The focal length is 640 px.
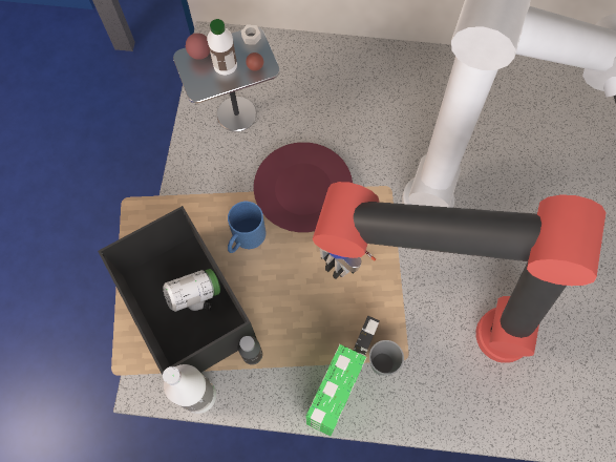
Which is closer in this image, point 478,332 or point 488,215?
point 488,215

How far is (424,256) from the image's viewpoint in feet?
5.009

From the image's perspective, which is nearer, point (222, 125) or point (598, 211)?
point (598, 211)

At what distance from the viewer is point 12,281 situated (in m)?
2.308

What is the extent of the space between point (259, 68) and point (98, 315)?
1229mm

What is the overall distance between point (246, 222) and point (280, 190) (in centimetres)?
11.7

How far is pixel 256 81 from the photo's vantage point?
4.737 ft

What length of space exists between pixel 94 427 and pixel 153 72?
138.6cm

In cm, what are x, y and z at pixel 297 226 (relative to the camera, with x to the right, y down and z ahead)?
(-2.5, -1.1, 154.0)

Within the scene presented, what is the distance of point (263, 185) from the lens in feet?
5.189

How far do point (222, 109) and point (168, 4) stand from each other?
131.5 centimetres

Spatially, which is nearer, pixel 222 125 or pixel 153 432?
pixel 222 125

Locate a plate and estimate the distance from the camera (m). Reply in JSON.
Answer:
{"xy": [297, 184], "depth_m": 1.592}

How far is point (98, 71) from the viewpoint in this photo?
2627 millimetres

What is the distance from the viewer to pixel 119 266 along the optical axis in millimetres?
1460

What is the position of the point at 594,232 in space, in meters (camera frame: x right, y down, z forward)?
(0.399, 0.002, 0.891)

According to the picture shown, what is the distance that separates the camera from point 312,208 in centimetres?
156.8

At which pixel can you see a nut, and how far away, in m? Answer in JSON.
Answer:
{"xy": [251, 30], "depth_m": 1.483}

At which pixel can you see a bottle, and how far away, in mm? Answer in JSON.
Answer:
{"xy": [250, 350], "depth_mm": 1325}

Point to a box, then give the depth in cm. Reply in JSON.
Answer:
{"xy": [366, 335], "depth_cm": 136.9}

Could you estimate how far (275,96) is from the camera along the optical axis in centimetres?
168.8
